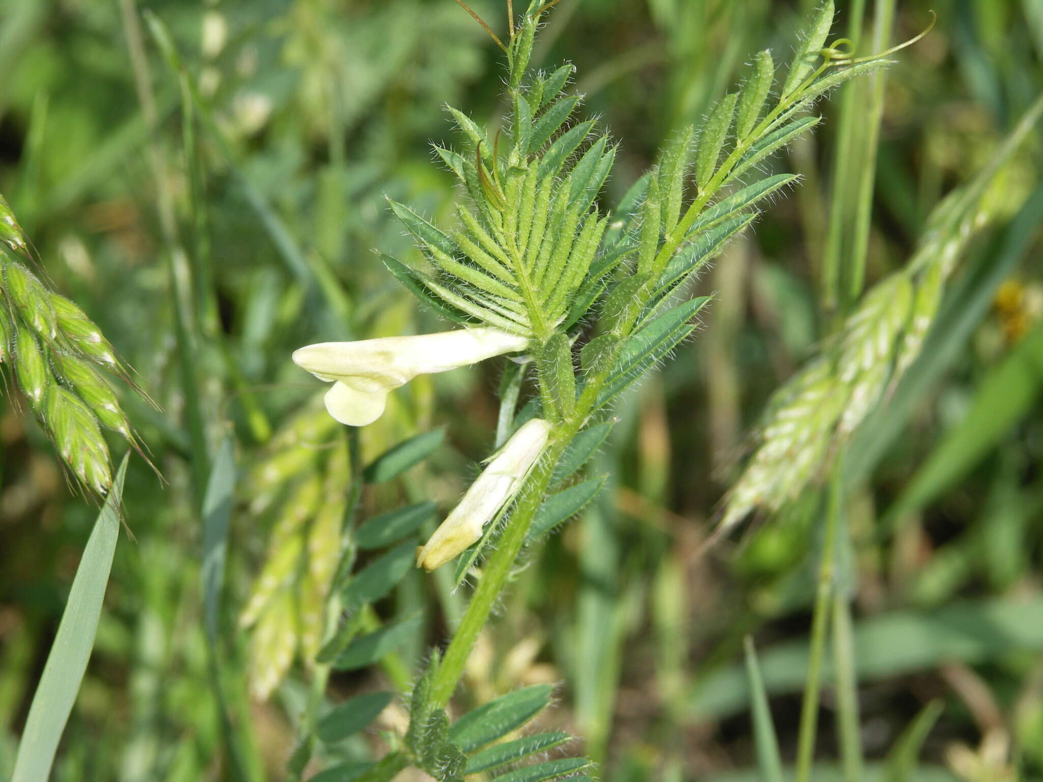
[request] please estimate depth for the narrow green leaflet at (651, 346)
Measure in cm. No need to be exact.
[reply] 15cm
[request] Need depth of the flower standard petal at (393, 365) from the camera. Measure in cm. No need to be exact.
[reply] 15cm
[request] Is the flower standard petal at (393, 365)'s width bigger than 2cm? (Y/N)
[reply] N
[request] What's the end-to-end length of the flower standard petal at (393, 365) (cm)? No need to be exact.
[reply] 2cm
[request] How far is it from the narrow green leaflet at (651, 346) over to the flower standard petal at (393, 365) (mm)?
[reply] 28mm
